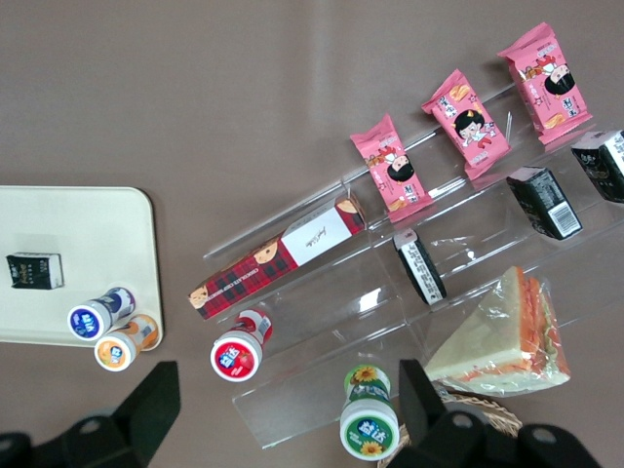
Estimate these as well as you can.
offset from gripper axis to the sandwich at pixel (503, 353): 162 mm right; 63 mm down.
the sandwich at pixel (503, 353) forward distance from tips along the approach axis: 144 mm.
